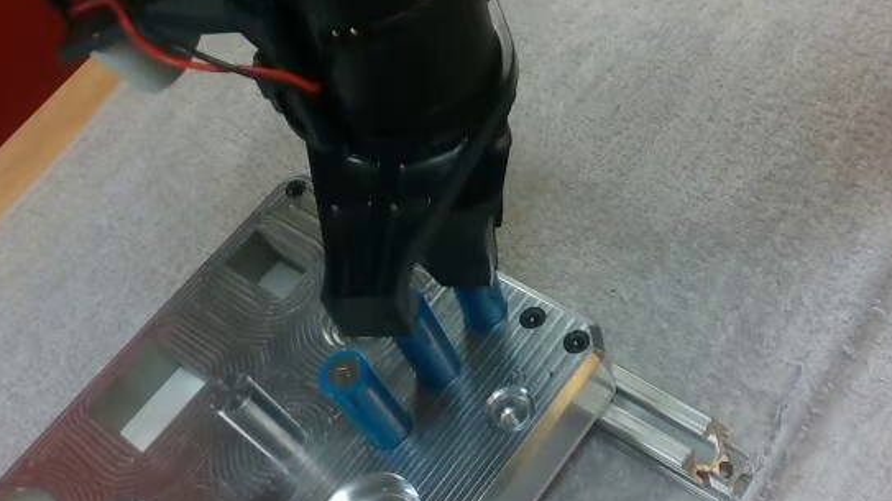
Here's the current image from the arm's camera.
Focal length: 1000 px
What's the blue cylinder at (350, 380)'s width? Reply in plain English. A gripper closing on the blue cylinder at (350, 380) needs an opening of about 1.6 cm.
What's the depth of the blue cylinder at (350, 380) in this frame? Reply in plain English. The picture puts the blue cylinder at (350, 380) at a depth of 34.6 cm.
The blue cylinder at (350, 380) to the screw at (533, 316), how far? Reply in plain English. Between the blue cylinder at (350, 380) and the screw at (533, 316), the distance is 8.5 cm.
